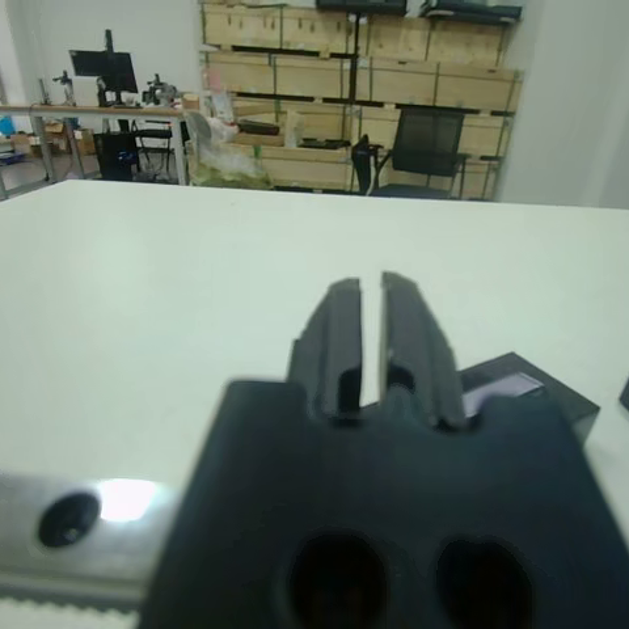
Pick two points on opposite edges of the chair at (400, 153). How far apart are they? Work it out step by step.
Physical size ~ 66.4 cm
Edge pixels: (351, 153), (457, 153)
Size in the image = 457 - 351 = 106 px
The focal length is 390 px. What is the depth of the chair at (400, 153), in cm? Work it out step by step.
Distance from the camera = focal length * physical size / size in the image = 390 * 66.4 / 106 = 244.3 cm
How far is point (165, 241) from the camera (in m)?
0.433
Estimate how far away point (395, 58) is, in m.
2.351
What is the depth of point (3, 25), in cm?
304.7
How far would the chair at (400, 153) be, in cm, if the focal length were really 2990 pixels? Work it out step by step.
Distance from the camera = focal length * physical size / size in the image = 2990 * 66.4 / 106 = 1873.0 cm
